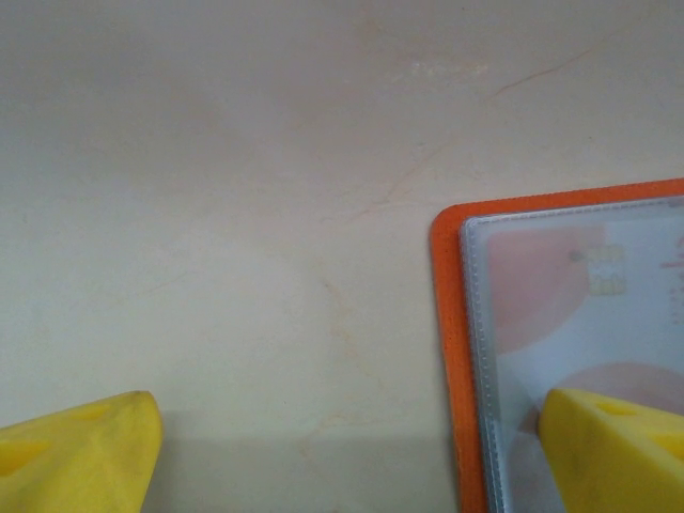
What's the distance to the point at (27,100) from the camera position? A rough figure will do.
Around 11 cm
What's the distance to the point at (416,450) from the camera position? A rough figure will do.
Around 10 cm
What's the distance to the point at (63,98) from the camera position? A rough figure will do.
Around 11 cm
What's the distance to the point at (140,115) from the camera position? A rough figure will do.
Around 11 cm
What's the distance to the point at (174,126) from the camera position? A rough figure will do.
Around 11 cm
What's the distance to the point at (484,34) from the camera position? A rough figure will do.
Around 11 cm
